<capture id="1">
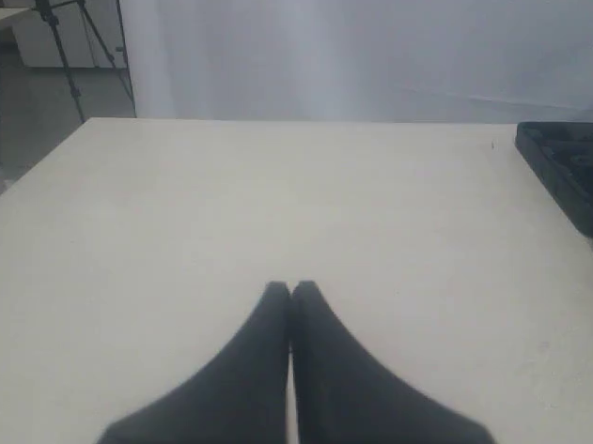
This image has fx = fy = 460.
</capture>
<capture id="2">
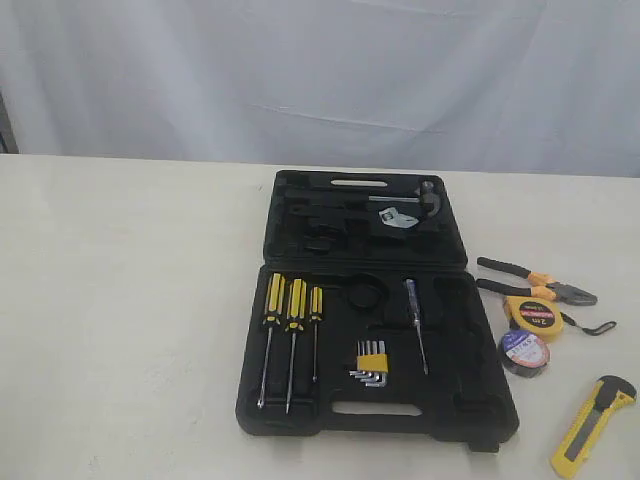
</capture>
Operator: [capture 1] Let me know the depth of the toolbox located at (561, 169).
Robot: around 48.0 cm
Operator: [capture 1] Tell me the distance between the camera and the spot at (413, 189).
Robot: around 51.1 cm
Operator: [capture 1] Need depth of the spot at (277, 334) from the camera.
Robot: around 8.7 cm
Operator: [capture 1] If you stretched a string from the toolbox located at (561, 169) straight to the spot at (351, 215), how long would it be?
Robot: around 22.1 cm
